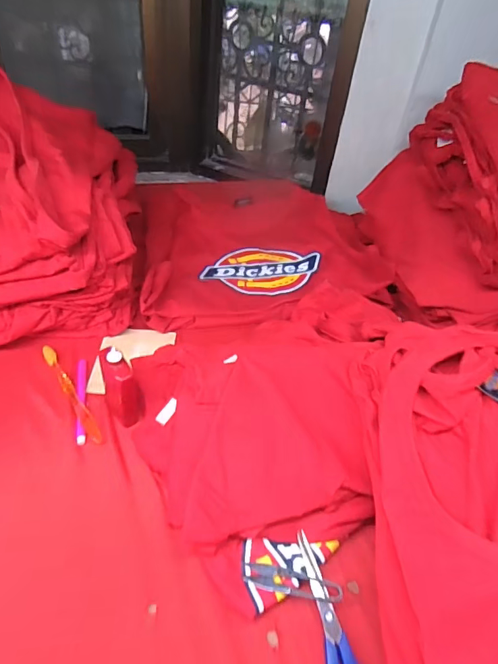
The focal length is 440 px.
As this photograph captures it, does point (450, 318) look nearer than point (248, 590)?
No

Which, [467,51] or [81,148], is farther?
[467,51]

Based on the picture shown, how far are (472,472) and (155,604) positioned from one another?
12.98 inches

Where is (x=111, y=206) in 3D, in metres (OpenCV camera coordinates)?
(-0.193, -0.176, 0.617)

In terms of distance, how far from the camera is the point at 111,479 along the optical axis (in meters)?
0.520

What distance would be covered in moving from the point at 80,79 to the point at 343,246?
0.964m

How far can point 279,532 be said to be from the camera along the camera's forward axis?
0.476 meters

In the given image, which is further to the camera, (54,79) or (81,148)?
(54,79)

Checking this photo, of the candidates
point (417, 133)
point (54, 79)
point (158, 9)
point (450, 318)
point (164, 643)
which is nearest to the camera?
point (164, 643)

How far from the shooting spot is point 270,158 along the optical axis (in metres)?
1.378

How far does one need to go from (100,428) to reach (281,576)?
0.277 m

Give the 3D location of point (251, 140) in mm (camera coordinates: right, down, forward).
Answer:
(8, -622, 1424)

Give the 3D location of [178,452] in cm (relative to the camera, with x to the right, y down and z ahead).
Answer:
(-7.8, 13.4, 48.8)

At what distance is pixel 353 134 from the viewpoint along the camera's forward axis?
3.292 feet

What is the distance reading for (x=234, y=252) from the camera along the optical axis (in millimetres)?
844

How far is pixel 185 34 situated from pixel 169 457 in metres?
1.058

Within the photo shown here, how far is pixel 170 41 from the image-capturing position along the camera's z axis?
1.097 meters

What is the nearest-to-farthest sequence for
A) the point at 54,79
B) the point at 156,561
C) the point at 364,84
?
the point at 156,561
the point at 364,84
the point at 54,79

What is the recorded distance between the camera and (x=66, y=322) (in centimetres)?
64.2

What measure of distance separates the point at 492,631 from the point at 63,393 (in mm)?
519

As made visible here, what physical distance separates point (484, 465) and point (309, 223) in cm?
62.6

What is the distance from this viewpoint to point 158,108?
119.3 cm

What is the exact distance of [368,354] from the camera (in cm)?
51.7
